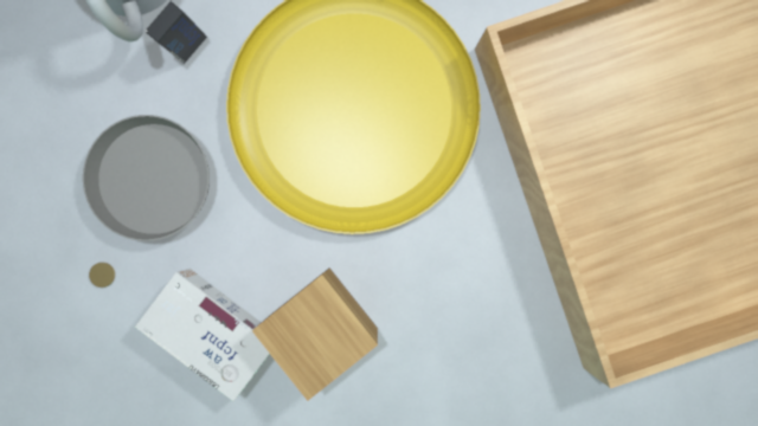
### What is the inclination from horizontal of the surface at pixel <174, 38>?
90°

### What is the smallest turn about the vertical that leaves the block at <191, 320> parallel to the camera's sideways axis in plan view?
37°

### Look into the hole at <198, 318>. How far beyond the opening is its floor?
0.3 cm

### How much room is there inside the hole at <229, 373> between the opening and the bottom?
0.5 cm

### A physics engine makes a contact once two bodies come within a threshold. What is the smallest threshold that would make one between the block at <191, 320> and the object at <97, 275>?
3.8 cm

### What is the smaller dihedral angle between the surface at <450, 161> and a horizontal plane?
22°

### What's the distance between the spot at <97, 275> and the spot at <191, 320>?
8.6 cm

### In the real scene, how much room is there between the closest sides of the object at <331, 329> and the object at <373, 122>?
2.6 cm

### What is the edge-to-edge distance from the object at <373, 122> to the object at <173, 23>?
3.1 cm

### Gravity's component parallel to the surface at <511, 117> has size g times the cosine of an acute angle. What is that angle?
0°

